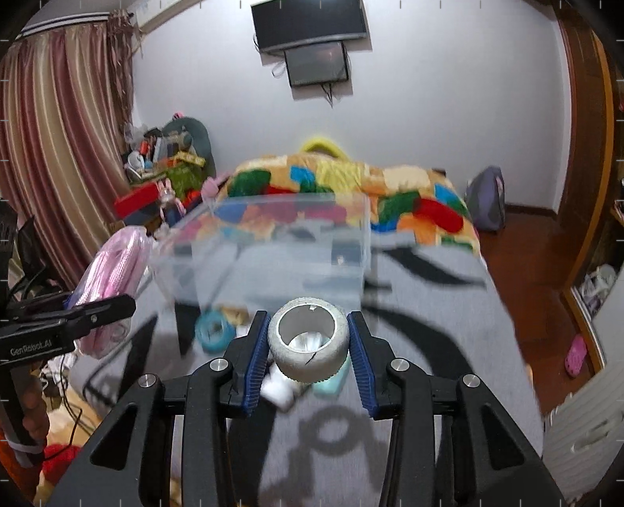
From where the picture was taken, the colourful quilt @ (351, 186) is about 0.864 m away.
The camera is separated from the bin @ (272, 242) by 0.382 m.
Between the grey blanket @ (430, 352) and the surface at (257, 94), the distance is 1.837 m.
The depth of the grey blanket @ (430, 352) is 0.191 m.
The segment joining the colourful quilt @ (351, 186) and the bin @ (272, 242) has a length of 0.571 m.
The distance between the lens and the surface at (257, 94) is 1.458 m.
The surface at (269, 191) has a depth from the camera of 0.796 m.
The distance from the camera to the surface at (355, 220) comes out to 0.337 m.
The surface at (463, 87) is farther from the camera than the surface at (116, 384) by 0.961 m.
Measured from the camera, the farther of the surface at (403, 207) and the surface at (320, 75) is the surface at (320, 75).
